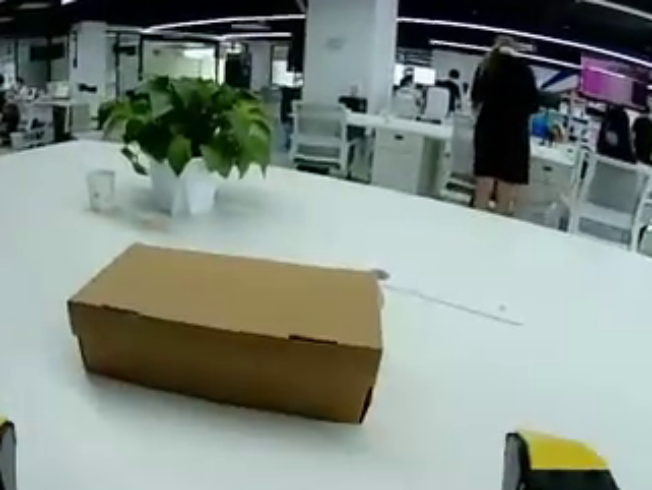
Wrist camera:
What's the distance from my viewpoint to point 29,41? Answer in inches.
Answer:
184.9 inches
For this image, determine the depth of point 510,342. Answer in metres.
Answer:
0.547 metres
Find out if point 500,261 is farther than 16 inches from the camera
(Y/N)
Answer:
Y
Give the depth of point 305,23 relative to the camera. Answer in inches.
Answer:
214.5 inches
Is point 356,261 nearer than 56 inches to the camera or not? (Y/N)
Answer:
Y
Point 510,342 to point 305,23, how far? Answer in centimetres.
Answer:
588.3 centimetres
